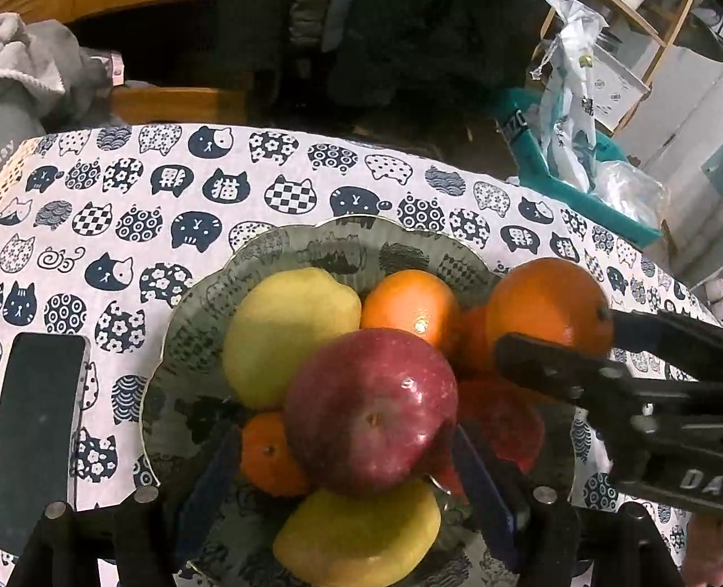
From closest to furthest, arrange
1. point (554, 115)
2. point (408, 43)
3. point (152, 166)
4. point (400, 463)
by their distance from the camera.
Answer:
point (400, 463) < point (152, 166) < point (408, 43) < point (554, 115)

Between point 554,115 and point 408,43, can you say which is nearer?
point 408,43

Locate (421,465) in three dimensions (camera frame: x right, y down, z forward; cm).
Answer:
(2.4, 6.6, 12.0)

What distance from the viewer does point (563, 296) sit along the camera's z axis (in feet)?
0.39

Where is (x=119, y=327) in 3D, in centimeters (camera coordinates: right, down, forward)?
(-16.4, 1.9, 19.2)

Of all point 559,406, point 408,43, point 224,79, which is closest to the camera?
point 559,406

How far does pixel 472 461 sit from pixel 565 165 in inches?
22.12

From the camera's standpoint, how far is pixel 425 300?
0.594ft

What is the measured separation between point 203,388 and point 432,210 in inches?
8.79

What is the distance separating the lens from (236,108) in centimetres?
57.9

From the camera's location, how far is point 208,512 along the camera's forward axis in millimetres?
73

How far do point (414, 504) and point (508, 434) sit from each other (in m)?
0.06

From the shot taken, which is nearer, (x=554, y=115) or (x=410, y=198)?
(x=410, y=198)

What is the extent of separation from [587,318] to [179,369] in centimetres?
20.4

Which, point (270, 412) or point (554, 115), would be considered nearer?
point (270, 412)

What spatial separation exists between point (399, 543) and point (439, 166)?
0.30 meters

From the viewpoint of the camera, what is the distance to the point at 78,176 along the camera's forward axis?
0.737 ft

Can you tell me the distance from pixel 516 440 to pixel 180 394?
192 millimetres

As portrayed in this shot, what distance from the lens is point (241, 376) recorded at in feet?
0.52

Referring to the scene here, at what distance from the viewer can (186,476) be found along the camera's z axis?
0.240ft

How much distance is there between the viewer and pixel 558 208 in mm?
319

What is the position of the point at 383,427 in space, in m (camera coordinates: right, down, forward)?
(0.008, 0.047, 0.116)

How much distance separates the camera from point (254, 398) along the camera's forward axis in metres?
0.16
